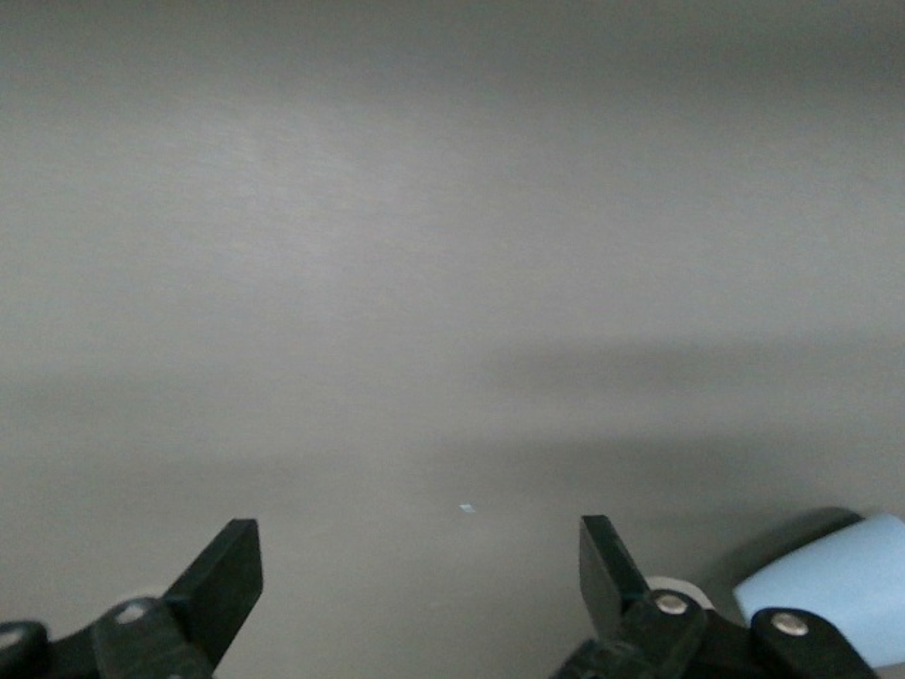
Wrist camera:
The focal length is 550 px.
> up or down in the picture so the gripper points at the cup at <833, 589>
down
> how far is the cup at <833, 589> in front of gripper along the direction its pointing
approximately 153 millimetres
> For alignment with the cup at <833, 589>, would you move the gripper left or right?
right
